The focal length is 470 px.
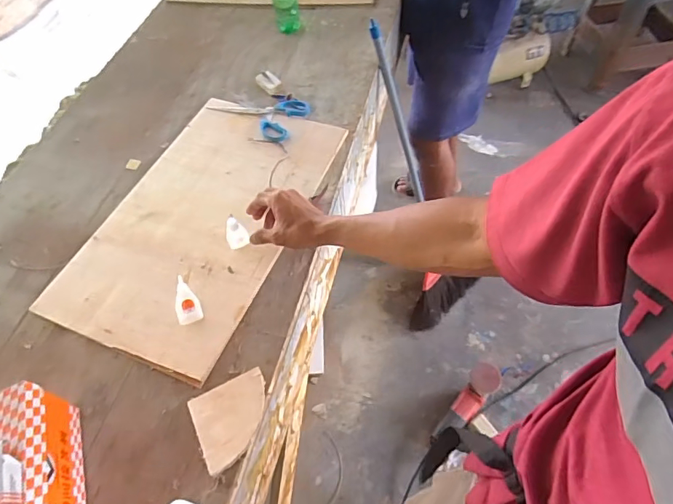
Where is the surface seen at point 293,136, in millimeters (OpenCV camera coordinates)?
(-79, -213, 854)

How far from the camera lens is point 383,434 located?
1.309 metres

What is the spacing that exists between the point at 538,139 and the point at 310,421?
1.315 meters

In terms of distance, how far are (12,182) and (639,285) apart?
947mm

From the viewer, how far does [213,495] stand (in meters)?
0.550

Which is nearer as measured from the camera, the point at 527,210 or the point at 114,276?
the point at 527,210

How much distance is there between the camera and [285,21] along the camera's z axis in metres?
1.032

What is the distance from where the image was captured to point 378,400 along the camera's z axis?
1.362 metres

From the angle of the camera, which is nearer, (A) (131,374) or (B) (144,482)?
(B) (144,482)

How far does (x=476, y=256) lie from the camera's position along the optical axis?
0.467 meters

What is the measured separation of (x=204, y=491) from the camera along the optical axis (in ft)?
1.810

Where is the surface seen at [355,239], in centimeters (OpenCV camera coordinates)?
(2.4, -1.6, 58.8)

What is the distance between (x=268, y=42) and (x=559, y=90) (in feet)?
4.470

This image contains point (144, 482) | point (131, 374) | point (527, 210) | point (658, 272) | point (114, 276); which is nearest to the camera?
point (658, 272)

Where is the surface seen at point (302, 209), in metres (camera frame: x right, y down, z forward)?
(-0.047, -0.059, 0.646)

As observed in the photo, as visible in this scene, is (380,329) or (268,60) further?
(380,329)

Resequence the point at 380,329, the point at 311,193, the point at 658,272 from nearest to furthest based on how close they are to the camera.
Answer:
the point at 658,272, the point at 311,193, the point at 380,329

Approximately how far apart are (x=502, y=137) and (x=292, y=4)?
3.541 ft

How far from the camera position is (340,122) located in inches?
34.49

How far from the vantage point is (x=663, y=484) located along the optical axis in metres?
0.272

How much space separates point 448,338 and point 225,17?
1072 millimetres

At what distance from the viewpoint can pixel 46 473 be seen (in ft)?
1.592

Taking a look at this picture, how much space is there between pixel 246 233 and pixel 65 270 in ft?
0.932
